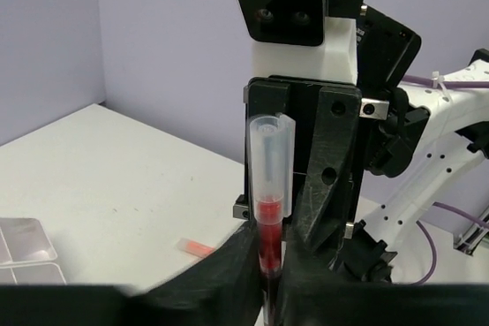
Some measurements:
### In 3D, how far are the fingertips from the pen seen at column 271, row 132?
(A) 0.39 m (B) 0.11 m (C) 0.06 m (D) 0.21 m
(C)

